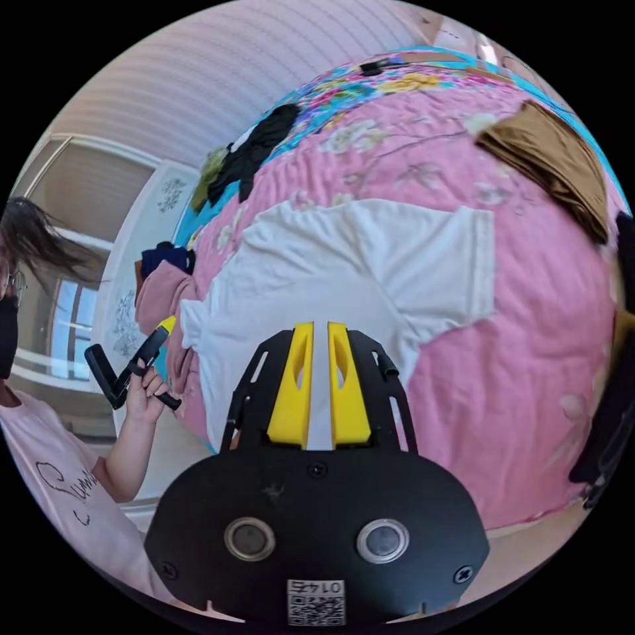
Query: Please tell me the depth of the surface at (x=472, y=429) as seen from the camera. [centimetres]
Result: 10.9 centimetres
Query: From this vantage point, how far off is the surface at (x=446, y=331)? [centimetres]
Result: 13.6 centimetres
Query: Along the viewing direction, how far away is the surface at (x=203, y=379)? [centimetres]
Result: 38.0 centimetres
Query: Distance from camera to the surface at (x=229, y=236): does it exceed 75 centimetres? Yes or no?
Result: no
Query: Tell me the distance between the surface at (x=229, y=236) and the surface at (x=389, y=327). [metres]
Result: 0.462 metres
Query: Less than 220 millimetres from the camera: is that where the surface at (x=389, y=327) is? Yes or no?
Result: yes
